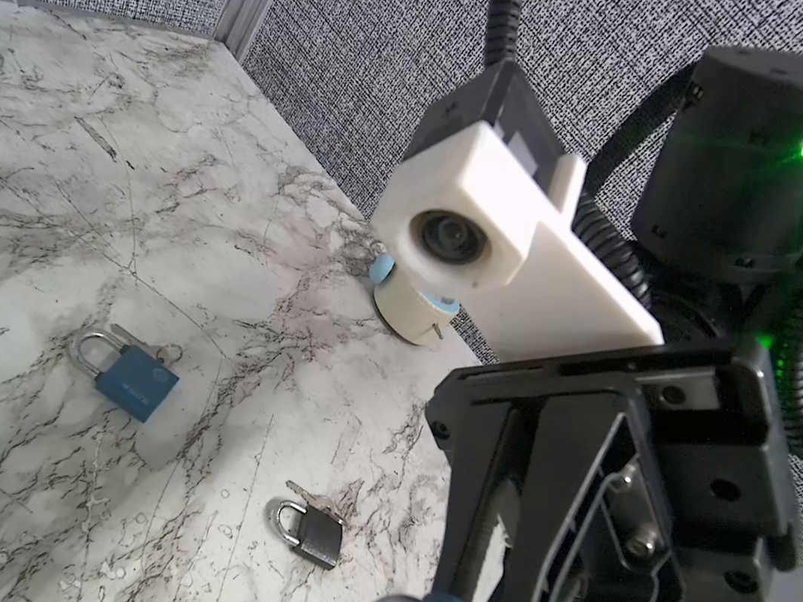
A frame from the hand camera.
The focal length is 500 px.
From this view, does the blue padlock seen at (139,383) appear narrower than 51 mm?
[A] No
[B] Yes
B
The camera is staying still. Which way should the blue padlock seen at (139,383) move so it's centred from side to side in the photo?
[A] left
[B] right
B
The blue padlock seen at (139,383) won't move. To reach it, does the black padlock seen at (314,539) go up or down in the image?
[A] up
[B] down
A
